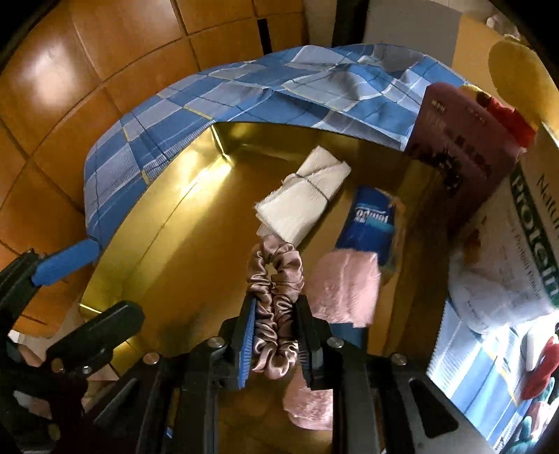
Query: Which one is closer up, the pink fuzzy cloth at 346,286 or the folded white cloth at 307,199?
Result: pink fuzzy cloth
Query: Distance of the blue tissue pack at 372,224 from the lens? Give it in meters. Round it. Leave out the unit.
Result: 0.16
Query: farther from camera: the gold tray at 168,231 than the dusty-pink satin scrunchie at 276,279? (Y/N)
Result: Y
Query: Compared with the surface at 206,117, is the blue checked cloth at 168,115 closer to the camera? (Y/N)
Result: N
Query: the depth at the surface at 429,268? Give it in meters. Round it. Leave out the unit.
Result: 0.13
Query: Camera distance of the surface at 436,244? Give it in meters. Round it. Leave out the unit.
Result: 0.13
